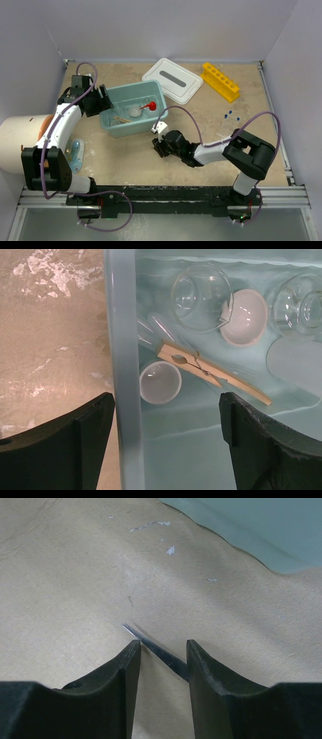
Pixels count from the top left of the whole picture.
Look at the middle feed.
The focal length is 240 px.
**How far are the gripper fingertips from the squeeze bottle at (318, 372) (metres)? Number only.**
0.181

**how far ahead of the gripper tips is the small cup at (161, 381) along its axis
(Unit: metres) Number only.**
0.076

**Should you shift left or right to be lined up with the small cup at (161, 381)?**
left

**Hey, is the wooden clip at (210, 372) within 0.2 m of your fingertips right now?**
yes

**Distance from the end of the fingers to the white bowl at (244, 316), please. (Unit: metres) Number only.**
0.172

